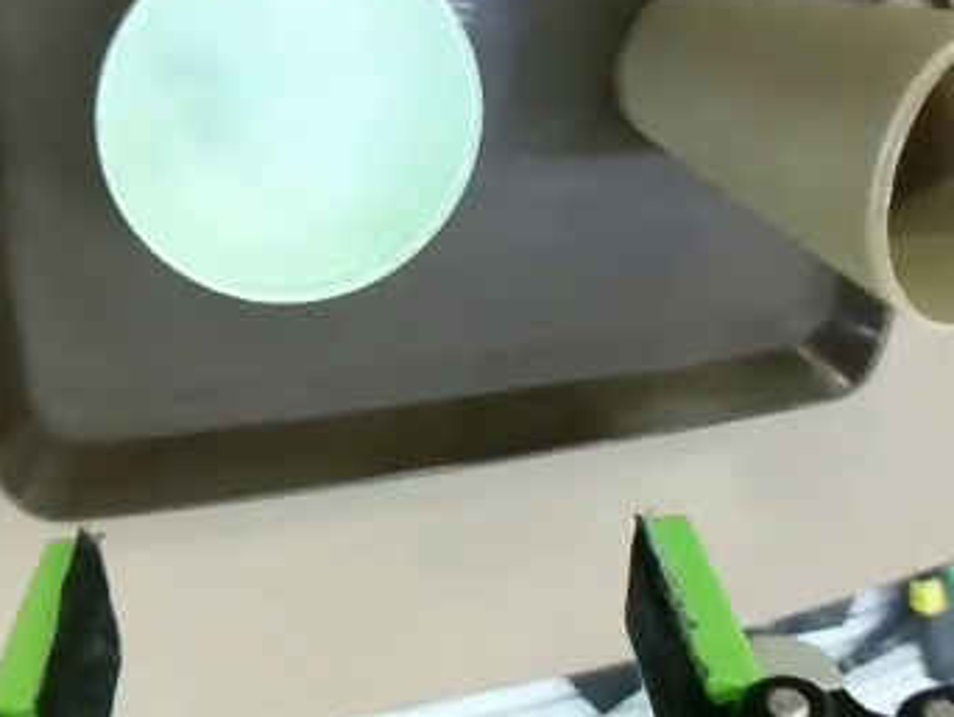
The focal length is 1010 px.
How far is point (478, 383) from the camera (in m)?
0.411
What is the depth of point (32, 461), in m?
0.351
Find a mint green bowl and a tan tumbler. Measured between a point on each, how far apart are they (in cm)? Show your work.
Mint green bowl: at (291, 85), depth ≈ 32.2 cm
Tan tumbler: at (813, 101), depth ≈ 25.9 cm
Difference across the image ≈ 15.0 cm
Depth difference = 32.2 - 25.9 = 6.3 cm
Distance = √(difference across the image² + depth difference²) = √(15.0² + 6.3²) = 16.3 cm
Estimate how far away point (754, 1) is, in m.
0.319
